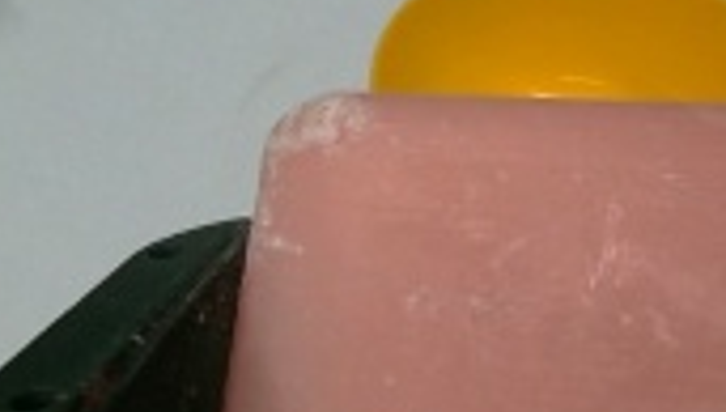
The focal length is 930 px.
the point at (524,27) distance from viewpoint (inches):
8.2
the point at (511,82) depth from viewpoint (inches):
8.3
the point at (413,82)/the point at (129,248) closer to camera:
point at (413,82)
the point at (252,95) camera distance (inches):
11.4
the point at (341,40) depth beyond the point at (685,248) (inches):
8.3
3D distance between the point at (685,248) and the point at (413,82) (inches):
5.1
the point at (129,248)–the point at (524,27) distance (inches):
5.1
